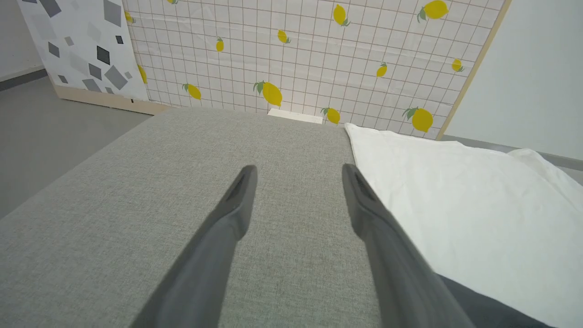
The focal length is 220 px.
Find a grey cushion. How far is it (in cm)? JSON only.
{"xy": [96, 236], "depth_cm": 19.7}
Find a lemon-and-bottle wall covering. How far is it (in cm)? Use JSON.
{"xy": [363, 63], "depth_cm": 78.5}
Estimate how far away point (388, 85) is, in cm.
81.1
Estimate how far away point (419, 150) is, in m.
0.36
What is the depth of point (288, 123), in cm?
40.7
